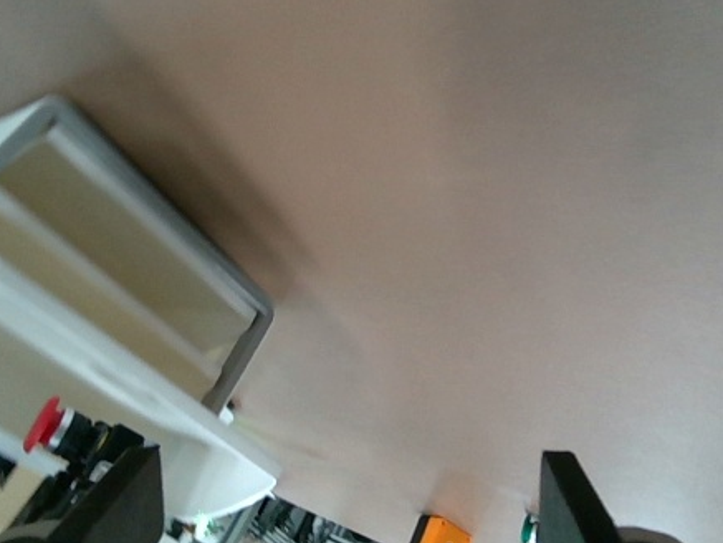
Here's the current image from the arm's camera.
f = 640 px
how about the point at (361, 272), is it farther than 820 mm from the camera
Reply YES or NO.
NO

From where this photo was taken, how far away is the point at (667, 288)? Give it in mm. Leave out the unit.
356

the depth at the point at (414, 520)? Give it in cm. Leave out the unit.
117.4

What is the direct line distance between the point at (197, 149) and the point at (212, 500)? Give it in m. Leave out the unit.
0.268

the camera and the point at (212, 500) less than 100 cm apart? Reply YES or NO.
YES

